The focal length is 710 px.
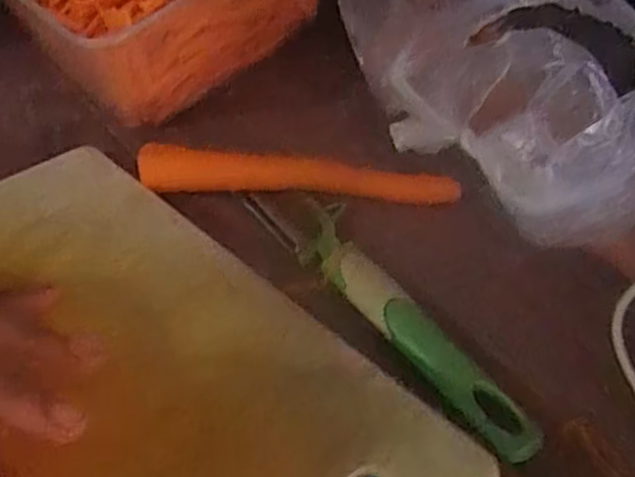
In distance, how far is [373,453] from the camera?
22.2 centimetres

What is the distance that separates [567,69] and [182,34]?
193 millimetres

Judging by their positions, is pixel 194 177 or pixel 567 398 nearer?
pixel 567 398

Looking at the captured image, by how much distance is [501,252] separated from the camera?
314 millimetres

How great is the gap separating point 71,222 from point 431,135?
15.7 centimetres

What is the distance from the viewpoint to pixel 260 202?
32.5 centimetres

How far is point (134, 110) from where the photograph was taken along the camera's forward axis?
0.351 m

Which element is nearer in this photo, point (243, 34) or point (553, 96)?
point (553, 96)

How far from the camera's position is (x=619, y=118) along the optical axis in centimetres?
21.1

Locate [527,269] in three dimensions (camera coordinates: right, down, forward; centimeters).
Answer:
(9.1, 1.3, 30.9)

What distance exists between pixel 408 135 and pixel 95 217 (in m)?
0.141

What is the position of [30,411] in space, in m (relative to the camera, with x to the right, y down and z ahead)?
(-0.083, 0.050, 0.205)

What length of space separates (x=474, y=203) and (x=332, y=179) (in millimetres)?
65

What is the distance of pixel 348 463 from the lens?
219 mm

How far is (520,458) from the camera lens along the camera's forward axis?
0.258 meters

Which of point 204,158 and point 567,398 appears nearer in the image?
point 567,398

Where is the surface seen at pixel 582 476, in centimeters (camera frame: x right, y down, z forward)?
(9.7, 8.7, 26.2)

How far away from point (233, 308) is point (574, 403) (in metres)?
0.136

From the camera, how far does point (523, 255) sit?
1.026 feet

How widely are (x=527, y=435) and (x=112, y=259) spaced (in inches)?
6.76

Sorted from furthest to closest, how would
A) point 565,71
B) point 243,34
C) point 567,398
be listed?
1. point 243,34
2. point 567,398
3. point 565,71

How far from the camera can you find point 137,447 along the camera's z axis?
8.49 inches

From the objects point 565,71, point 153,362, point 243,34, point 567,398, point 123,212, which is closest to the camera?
point 565,71
